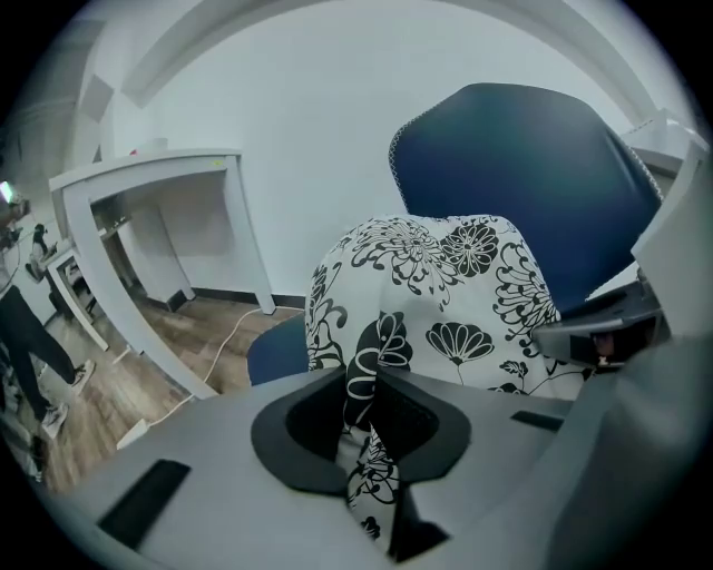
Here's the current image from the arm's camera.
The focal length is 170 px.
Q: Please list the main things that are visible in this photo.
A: The photo shows a dark blue chair, a black and white floral fabric item, a white table, a white cable, a wood-look floor, a person's legs and part of a gripper.
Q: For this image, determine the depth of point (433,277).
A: roughly 144 mm
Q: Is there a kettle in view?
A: No, there is no kettle in view.
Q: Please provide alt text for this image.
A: Fisheye view from a gripper holding floral-patterned fabric in front of a dark blue chair in a white-walled room.
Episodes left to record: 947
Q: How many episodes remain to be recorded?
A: 947 episodes
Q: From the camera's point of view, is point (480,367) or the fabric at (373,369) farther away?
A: point (480,367)
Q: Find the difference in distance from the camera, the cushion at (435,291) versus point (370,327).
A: roughly 42 mm
